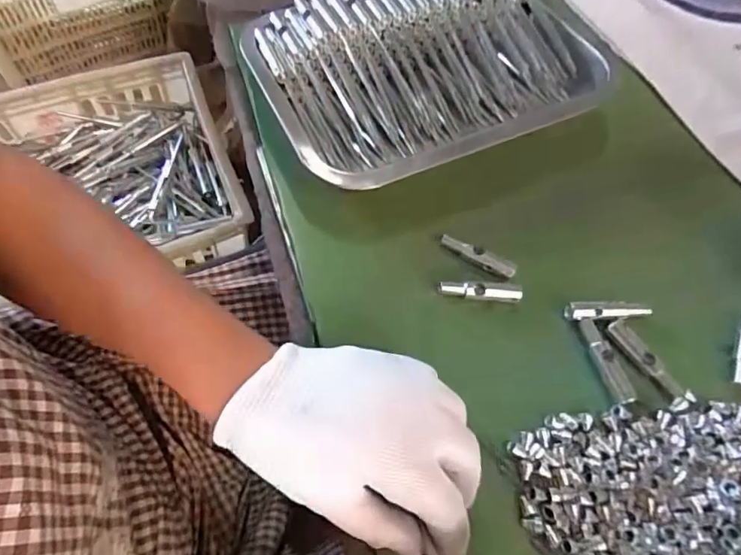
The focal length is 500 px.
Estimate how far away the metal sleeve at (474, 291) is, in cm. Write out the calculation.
Opposite edges: (436, 287), (523, 295)
Physical span ≈ 5.6 cm
Span in the image = √((523 − 436)² + (295 − 287)²) = 87 px
Depth = focal length × physical span / span in the image = 500 × 5.6 / 87 = 32.2 cm
